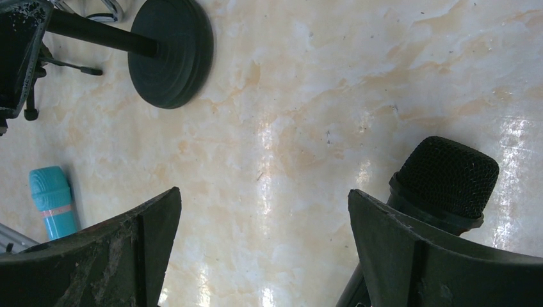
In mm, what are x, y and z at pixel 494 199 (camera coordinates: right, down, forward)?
(135, 27, 166)

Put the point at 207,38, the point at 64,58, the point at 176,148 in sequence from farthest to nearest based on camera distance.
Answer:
the point at 64,58 > the point at 176,148 > the point at 207,38

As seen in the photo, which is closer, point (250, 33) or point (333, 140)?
point (333, 140)

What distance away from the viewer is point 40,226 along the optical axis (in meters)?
0.501

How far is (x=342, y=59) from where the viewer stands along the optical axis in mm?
200

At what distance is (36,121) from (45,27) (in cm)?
36.9

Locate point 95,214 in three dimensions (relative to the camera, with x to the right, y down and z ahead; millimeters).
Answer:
(-257, 86, 399)

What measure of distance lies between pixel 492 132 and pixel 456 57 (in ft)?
0.162

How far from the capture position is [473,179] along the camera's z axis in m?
0.137

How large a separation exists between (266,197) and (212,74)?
0.411ft

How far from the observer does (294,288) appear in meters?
0.245

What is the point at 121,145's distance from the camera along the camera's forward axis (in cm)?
34.5

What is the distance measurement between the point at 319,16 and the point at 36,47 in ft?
0.640

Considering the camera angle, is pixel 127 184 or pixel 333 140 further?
pixel 127 184

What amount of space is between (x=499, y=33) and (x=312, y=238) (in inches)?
7.25

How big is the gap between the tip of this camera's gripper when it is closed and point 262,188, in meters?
0.100

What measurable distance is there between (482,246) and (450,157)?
8.0cm

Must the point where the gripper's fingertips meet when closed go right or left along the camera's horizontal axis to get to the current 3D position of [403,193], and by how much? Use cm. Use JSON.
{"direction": "right", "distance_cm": 7.6}

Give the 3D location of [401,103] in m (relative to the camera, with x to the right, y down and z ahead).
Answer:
(0.087, -0.035, 0.185)

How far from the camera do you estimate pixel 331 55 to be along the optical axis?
203 millimetres

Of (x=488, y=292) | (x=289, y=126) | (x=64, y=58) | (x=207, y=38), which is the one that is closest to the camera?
(x=488, y=292)

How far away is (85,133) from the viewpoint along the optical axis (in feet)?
1.261

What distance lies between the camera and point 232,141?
0.848 feet

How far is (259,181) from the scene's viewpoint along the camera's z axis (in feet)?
0.818

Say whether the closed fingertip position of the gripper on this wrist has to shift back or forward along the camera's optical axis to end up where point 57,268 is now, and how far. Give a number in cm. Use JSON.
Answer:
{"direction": "back", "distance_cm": 8.8}

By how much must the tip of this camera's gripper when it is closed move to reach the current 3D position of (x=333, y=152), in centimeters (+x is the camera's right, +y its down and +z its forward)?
(5.1, -2.3, 6.3)
